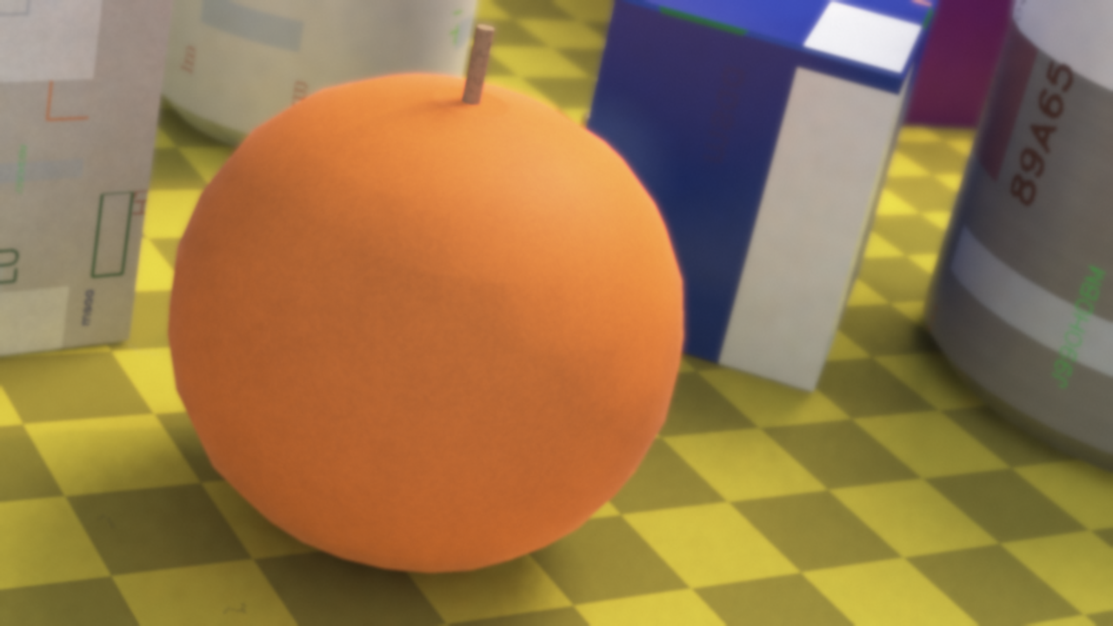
Depth reading at point (1074, 416)?
Around 0.349 metres.

Please compute the straight-line distance between point (463, 253) and point (716, 192).
Best guess: 0.110 metres.

Please report the distance between the lens and point (716, 192).
Point (716, 192) sits about 0.349 metres away.

How far away does point (150, 592) sit from the point where this was shot?
Point (150, 592) sits about 0.265 metres away.

What's the camera's distance to point (556, 380)?
Point (556, 380) sits about 0.251 metres away.

Could you estimate how far point (463, 253) is from the camera?
The depth is 0.247 metres.

Taking 0.44 metres as the threshold, is point (369, 130) beyond it from the camera?
no

What's the distance to point (356, 153) from the camera position?
I'd say 0.254 metres.

